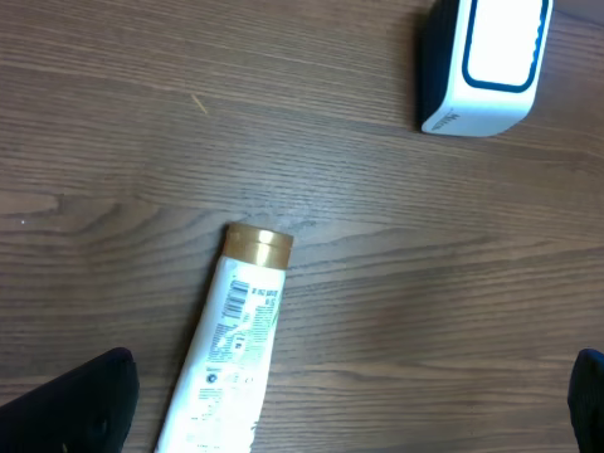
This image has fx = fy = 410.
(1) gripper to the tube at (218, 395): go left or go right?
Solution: Left.
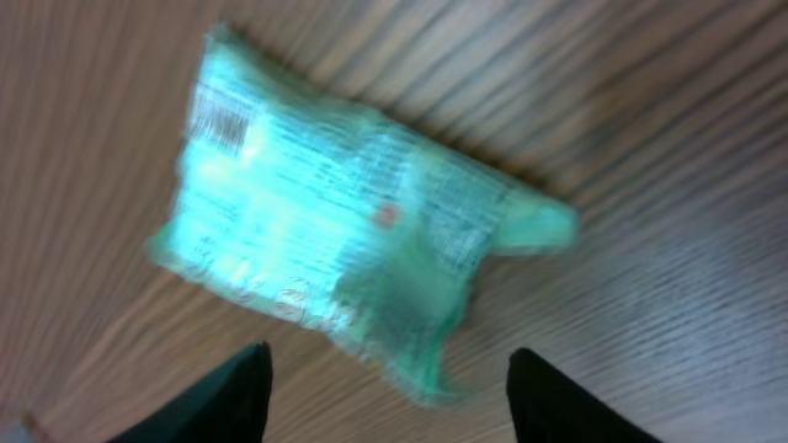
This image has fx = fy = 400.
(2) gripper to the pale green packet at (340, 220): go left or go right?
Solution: Left.
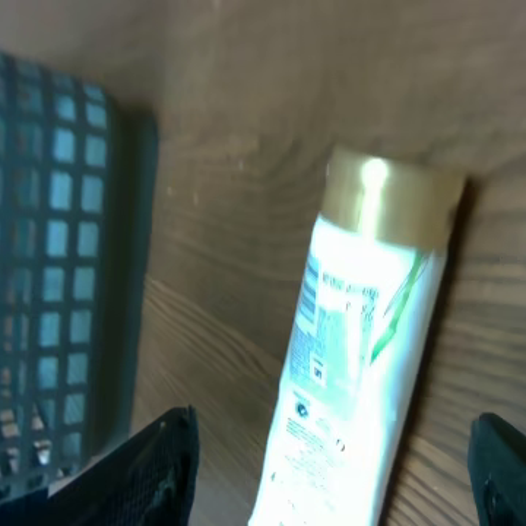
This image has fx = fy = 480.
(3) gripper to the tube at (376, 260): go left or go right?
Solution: Right.
